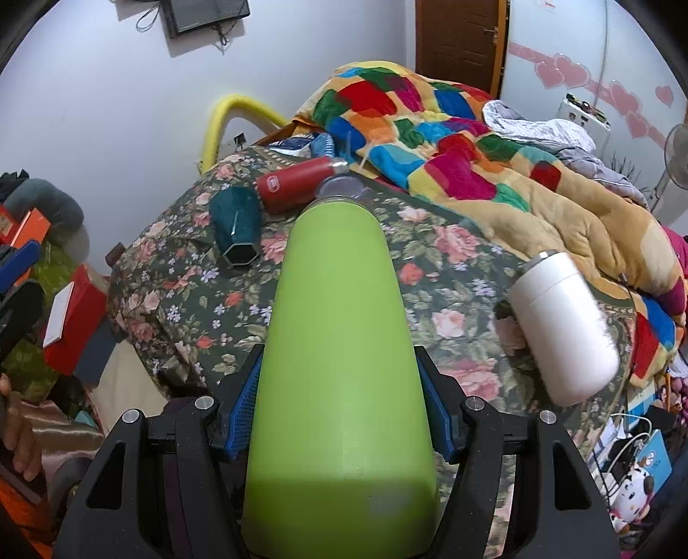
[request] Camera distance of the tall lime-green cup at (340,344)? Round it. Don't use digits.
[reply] Nine centimetres.
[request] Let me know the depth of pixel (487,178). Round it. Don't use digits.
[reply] Fifty-one centimetres.
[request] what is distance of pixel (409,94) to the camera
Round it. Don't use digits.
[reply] Sixty-six centimetres.
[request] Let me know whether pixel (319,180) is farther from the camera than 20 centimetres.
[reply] Yes.
